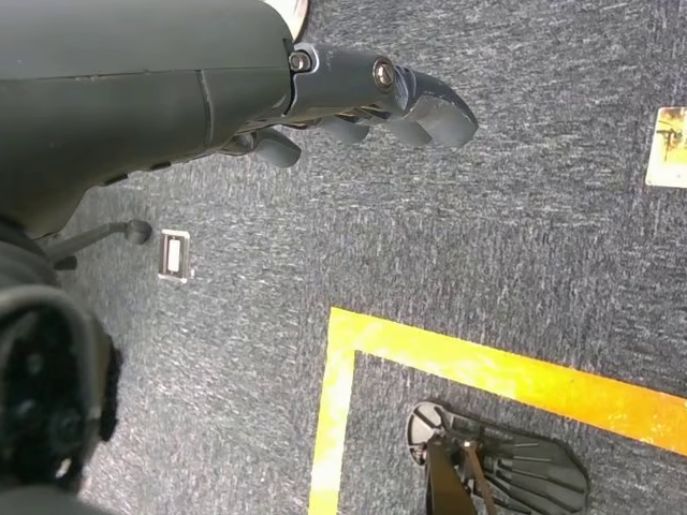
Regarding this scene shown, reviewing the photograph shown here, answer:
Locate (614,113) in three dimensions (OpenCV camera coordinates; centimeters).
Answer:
(29.6, -15.8, 49.7)

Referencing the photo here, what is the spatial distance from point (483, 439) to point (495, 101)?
0.422 metres

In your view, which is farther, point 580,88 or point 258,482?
point 258,482

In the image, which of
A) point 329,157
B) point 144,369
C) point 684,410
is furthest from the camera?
point 144,369

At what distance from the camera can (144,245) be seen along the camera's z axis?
105.8 cm

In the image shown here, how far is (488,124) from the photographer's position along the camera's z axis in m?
0.580

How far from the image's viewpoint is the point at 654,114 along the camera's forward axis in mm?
476

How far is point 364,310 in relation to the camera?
702 millimetres

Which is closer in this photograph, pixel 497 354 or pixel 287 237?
pixel 497 354

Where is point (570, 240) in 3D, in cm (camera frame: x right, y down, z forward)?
(26.0, -1.9, 52.6)

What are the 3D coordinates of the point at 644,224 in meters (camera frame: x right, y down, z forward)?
(0.320, -0.035, 0.483)

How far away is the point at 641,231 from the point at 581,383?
0.596 ft

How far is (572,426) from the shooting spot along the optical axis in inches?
20.77

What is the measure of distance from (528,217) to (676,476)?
0.313 metres

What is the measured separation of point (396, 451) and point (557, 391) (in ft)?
0.832

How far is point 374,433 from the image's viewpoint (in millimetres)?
696

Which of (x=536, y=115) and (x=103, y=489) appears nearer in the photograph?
(x=536, y=115)

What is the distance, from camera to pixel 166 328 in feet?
3.313

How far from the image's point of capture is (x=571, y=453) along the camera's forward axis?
20.70 inches

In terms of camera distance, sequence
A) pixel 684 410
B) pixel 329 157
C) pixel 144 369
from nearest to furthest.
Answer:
pixel 684 410, pixel 329 157, pixel 144 369

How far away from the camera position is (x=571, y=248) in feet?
1.725

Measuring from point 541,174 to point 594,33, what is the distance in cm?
16.2

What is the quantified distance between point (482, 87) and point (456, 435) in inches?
17.41
